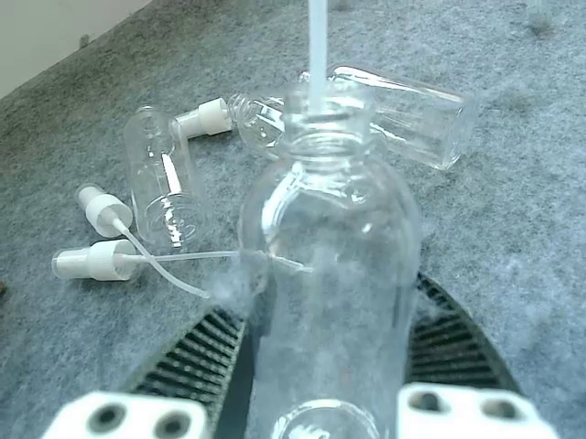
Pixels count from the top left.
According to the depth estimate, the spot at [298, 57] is 33.9 centimeters from the camera.
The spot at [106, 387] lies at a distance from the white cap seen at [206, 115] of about 17.9 centimeters.
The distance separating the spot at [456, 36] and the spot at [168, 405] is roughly 32.6 centimeters.
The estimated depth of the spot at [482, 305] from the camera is 18.9 centimeters.
